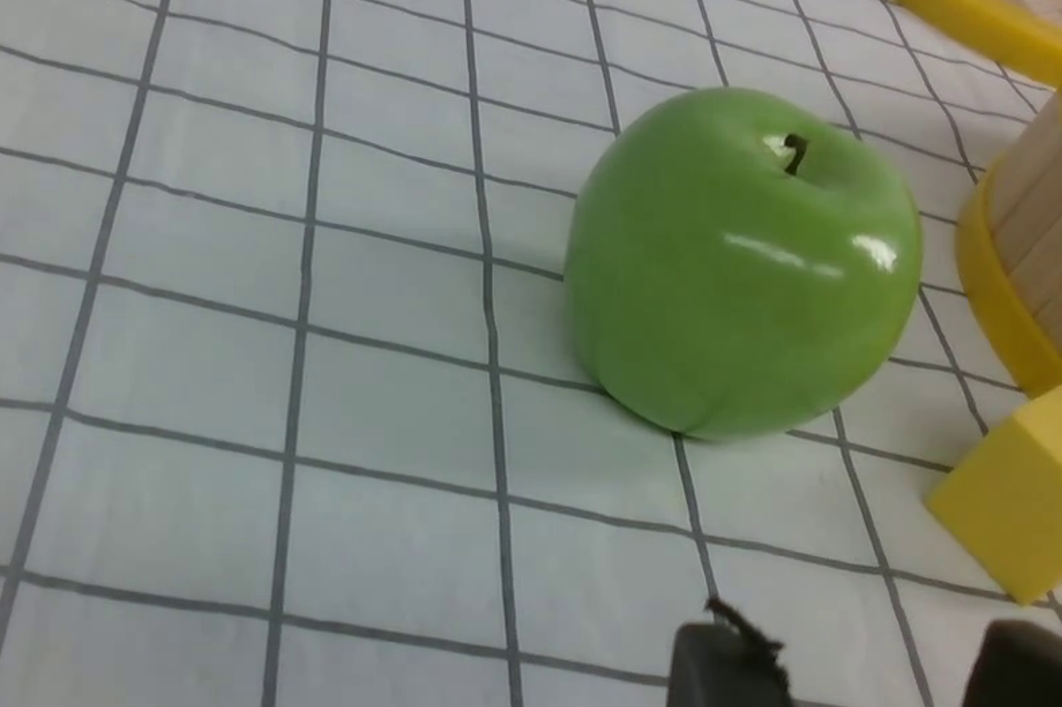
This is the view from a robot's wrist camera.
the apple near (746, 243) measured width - 7.7 centimeters.
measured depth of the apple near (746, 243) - 25.3 centimeters.
